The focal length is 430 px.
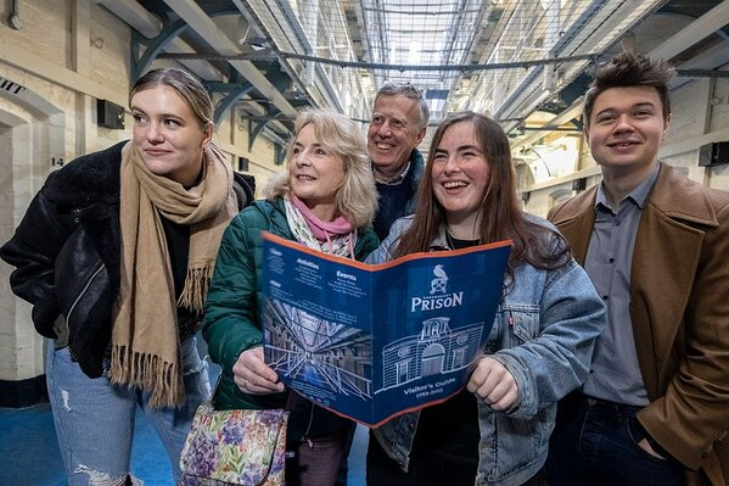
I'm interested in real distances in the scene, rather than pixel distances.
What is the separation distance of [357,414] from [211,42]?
10.5ft

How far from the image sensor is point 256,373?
3.08 feet

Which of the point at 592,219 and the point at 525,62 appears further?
the point at 525,62

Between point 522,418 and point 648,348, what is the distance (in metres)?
0.51

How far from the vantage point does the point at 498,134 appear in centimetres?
111

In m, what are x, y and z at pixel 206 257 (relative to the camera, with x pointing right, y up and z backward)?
(-0.48, -0.05, -1.30)

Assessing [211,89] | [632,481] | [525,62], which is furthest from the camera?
[211,89]

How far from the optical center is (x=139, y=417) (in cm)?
312

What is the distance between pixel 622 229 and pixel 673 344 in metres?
0.35

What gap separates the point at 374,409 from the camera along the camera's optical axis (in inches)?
30.4

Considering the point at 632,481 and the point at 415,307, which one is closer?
the point at 415,307

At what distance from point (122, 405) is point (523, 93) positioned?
11.6ft

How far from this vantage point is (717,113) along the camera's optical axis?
403cm

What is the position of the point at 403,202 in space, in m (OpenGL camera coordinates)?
(0.17, 0.17, -1.87)

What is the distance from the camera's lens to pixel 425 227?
114cm

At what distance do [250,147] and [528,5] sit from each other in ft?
16.7

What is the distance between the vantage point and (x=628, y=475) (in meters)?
1.20

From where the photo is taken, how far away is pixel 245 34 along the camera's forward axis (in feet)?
10.8

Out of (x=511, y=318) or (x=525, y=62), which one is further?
(x=525, y=62)

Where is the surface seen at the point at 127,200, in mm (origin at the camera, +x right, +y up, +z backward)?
(-676, 120, -1215)

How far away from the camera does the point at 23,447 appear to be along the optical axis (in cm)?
258

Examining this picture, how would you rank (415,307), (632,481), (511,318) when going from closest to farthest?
(415,307) < (511,318) < (632,481)

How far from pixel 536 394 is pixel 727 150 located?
4.19 m
